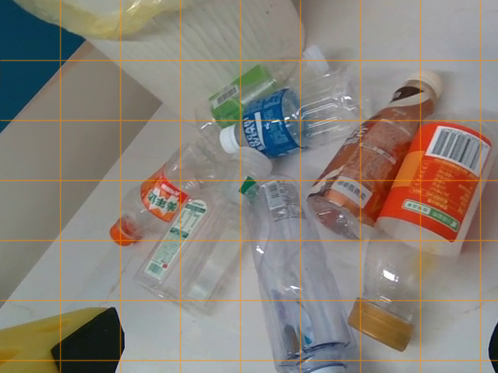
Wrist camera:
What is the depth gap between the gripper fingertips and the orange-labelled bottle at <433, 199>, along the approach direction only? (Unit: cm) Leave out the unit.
14.1

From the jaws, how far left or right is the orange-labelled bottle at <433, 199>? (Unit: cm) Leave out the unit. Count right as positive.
+8.0

